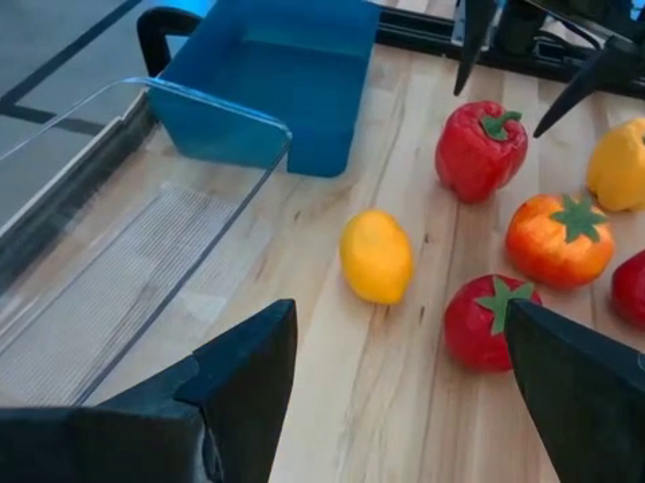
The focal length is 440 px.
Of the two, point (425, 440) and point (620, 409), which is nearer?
point (620, 409)

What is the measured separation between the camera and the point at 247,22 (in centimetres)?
57.2

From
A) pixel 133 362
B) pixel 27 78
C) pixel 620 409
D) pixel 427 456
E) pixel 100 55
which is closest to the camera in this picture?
pixel 620 409

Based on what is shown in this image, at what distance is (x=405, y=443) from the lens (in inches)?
10.91

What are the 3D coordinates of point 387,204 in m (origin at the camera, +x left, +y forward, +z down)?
(-0.062, 0.408, -0.035)

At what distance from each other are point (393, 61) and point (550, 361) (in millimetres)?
553

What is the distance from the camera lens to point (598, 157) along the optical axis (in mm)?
396

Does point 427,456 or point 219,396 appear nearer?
point 219,396

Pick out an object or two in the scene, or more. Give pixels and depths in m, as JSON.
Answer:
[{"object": "lemon", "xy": [375, 255], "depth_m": 0.314}]

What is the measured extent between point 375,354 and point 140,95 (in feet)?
1.040

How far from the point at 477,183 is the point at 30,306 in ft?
1.206

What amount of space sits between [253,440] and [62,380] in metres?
0.282

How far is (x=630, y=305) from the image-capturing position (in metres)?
0.305

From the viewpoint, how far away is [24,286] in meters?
0.347

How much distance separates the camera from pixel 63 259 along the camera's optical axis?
363 millimetres

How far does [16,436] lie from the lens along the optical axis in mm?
38

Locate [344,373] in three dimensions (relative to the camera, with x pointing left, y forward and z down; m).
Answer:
(-0.016, 0.306, 0.094)

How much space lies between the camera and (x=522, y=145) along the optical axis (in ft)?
1.201
